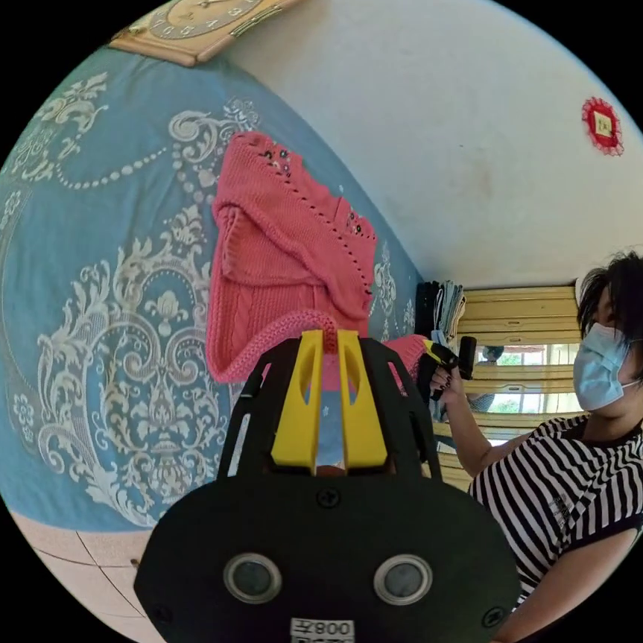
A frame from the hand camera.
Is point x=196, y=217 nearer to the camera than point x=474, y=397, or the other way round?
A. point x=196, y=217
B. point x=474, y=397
A.
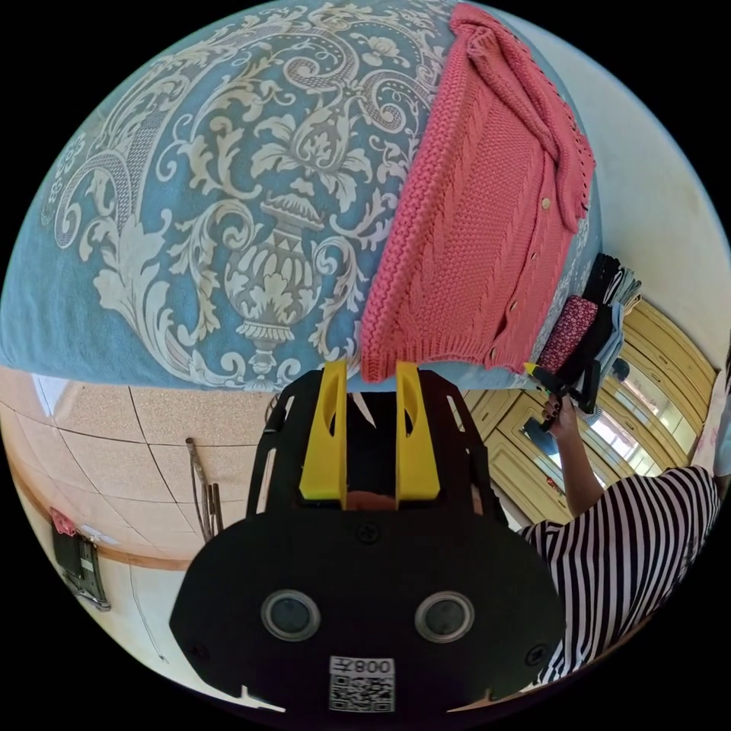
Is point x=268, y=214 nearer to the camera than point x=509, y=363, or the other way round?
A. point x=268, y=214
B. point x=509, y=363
A.
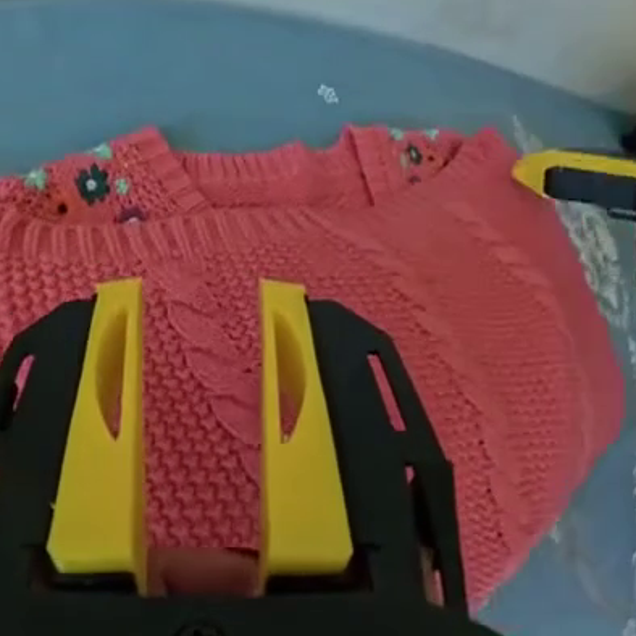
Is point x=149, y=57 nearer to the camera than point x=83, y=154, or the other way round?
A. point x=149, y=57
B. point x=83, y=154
B.
